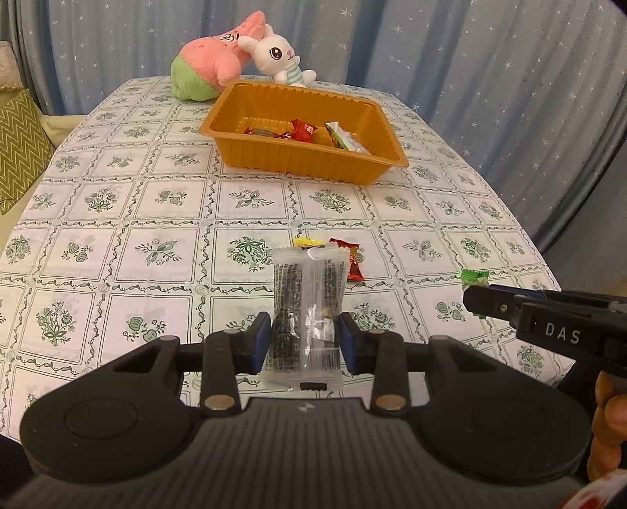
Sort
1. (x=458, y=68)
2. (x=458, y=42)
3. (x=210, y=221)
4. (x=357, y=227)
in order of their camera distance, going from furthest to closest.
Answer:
(x=458, y=68) > (x=458, y=42) > (x=357, y=227) > (x=210, y=221)

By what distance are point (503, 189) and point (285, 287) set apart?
4.310 feet

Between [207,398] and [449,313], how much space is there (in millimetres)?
285

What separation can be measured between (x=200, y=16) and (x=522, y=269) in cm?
106.3

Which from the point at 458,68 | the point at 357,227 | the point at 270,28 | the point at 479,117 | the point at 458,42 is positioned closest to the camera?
the point at 357,227

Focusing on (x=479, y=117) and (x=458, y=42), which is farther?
(x=479, y=117)

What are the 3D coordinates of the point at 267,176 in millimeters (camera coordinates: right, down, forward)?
(-51, -96, 384)

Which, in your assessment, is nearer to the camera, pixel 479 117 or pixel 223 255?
pixel 223 255

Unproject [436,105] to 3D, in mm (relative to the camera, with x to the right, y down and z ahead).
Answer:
(447, -485, 838)

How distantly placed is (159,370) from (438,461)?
0.238 ft

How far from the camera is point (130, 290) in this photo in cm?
23.6

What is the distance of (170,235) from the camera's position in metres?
0.288

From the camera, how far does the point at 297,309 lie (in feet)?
0.491

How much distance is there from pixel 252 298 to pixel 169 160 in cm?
25.5

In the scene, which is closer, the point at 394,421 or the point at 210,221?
the point at 394,421

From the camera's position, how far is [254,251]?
0.968 ft

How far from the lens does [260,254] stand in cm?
29.4

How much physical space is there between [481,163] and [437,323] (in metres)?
0.895

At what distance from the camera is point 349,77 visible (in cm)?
80.3

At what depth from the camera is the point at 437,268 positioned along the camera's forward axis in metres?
0.323

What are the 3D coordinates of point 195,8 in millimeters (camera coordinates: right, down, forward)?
(-344, -753, 633)

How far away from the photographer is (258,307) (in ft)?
0.834

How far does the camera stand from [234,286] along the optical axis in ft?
0.865
